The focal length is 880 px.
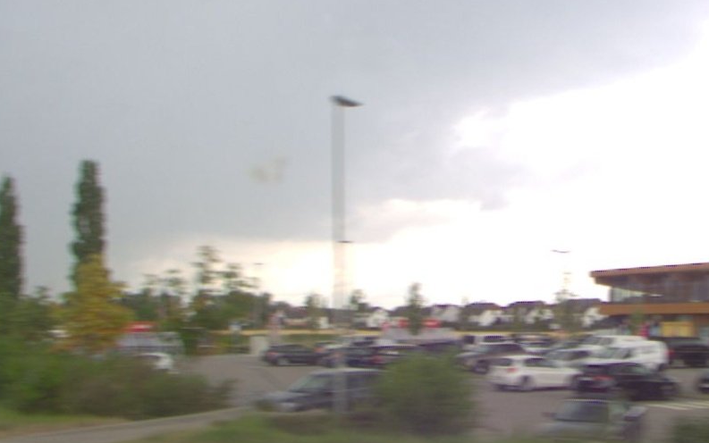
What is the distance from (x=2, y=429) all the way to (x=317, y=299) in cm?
5191

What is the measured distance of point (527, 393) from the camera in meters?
35.3

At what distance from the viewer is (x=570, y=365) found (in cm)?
3893

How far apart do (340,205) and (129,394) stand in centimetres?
811

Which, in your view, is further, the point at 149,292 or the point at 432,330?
the point at 432,330

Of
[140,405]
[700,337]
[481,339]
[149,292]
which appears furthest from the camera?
[700,337]

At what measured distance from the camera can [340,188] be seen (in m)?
23.1

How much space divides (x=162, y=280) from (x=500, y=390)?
19.1 m

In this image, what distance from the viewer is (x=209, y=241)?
22.0m

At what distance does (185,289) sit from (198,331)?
1.05 m

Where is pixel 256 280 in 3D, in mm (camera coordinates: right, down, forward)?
(-2390, 1447, 22410)

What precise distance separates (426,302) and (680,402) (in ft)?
74.2

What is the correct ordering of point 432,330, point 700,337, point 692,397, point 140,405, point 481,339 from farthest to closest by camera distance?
1. point 700,337
2. point 481,339
3. point 432,330
4. point 692,397
5. point 140,405

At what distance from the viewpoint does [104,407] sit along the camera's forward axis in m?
17.9

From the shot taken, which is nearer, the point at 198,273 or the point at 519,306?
the point at 198,273

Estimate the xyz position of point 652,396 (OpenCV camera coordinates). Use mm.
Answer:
(10883, 6060, 30626)

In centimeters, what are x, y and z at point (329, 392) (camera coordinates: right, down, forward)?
(-67, 446, 2376)

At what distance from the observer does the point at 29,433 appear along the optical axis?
13.8m

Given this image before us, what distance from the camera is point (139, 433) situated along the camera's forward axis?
14334 millimetres

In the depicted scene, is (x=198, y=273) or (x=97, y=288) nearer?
(x=198, y=273)

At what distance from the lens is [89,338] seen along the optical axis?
32.9m

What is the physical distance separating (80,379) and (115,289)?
14.3m

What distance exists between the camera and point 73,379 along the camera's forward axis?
63.6ft
